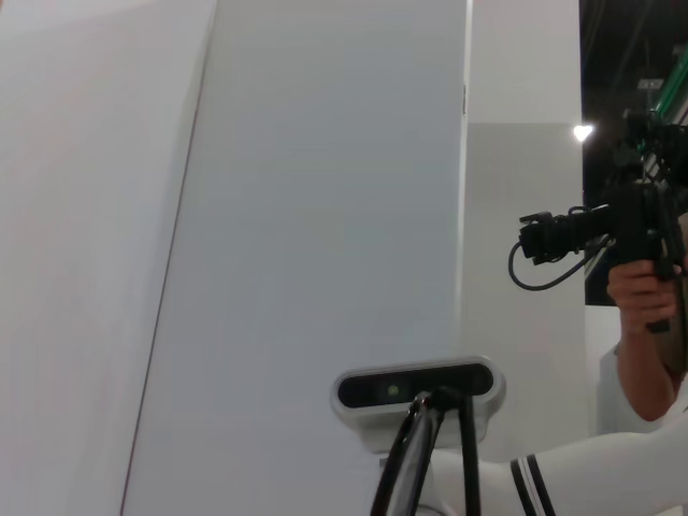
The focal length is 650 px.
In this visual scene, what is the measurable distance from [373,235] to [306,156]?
0.145 metres

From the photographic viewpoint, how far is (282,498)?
2.381ft

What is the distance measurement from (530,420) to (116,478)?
3.765 ft

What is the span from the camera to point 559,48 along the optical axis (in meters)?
2.005

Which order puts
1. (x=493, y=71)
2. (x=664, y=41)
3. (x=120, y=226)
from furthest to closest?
(x=664, y=41)
(x=493, y=71)
(x=120, y=226)

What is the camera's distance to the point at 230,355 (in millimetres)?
785

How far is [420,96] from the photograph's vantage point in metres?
0.875

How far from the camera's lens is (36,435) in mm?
604

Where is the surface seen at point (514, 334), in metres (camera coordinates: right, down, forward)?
(0.458, 0.191, 1.697)

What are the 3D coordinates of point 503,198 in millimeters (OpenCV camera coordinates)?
(473, -178, 1863)

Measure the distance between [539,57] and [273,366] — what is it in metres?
1.594

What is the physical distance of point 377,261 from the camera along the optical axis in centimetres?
80.3

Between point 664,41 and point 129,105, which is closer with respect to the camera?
point 129,105

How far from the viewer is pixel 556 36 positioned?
6.634 ft

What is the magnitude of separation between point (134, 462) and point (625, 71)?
168.67 inches

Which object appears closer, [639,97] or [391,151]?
[391,151]

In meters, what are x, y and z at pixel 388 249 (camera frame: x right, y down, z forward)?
(0.064, -0.014, 0.806)

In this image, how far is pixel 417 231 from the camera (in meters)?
0.809

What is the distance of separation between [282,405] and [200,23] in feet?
1.761

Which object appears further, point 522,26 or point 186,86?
point 522,26

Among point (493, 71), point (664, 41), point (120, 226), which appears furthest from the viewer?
point (664, 41)

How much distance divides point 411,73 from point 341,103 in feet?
0.338

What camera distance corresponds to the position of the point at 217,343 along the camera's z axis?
0.791m
